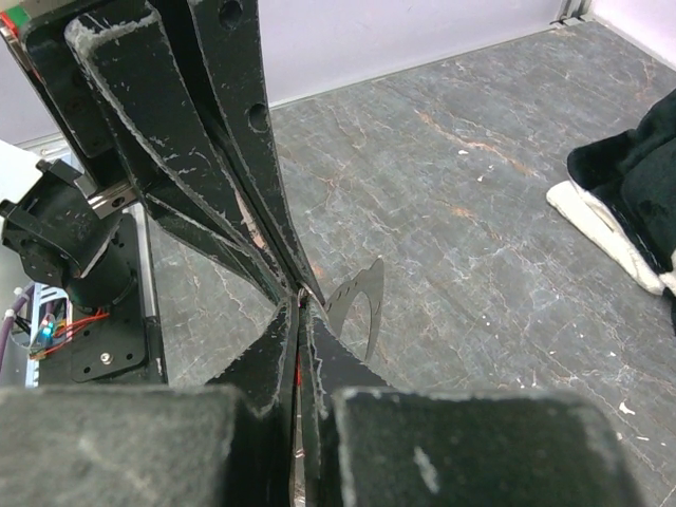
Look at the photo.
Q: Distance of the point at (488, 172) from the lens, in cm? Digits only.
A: 53.4
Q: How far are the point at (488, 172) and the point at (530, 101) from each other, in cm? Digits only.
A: 14.7
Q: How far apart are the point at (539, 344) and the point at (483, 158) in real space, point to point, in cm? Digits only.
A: 23.6
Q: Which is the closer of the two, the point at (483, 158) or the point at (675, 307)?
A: point at (675, 307)
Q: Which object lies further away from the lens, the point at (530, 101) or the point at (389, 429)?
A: point at (530, 101)
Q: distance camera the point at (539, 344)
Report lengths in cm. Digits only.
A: 40.7
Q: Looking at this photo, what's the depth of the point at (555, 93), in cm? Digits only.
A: 61.2
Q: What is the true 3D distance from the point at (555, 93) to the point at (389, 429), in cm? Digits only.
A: 68.0
